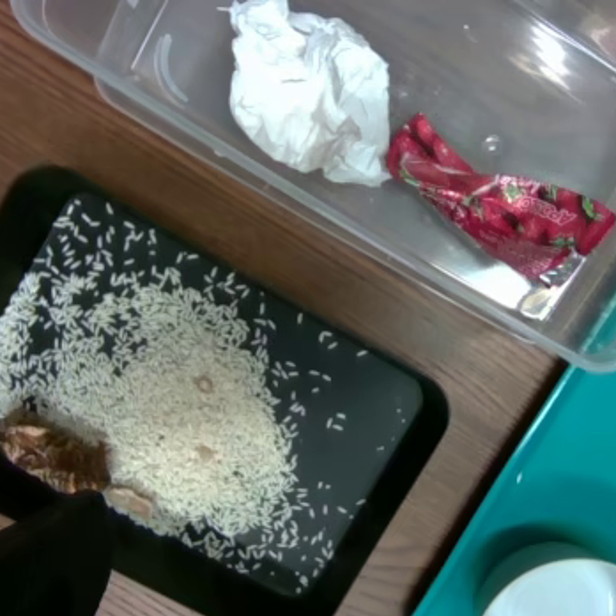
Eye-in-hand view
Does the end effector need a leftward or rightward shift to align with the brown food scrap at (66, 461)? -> left
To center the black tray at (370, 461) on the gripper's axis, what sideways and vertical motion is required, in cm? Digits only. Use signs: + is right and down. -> -1.1, 16.8
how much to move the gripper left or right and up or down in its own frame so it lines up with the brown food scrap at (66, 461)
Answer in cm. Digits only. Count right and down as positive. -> -18.5, 14.5
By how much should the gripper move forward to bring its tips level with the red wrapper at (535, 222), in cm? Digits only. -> 23.3
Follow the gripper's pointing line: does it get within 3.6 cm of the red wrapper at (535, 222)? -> No
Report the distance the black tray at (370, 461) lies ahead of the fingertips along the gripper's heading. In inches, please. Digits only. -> 8.6
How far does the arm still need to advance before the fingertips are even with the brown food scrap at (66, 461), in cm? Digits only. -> 18.8
